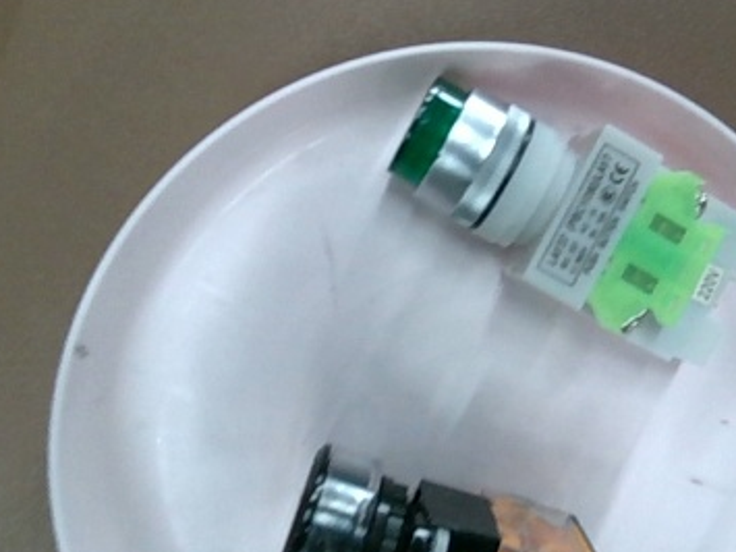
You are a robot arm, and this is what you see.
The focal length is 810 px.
In the real scene, the spot at pixel (318,61) and the spot at pixel (453,494) are separated by 0.10 meters, point to point.
In the real scene, the spot at pixel (276,374) and the spot at pixel (291,185) are separated by 0.04 meters, point to point.
The range from the camera to the spot at pixel (291,185) is 0.19 meters.
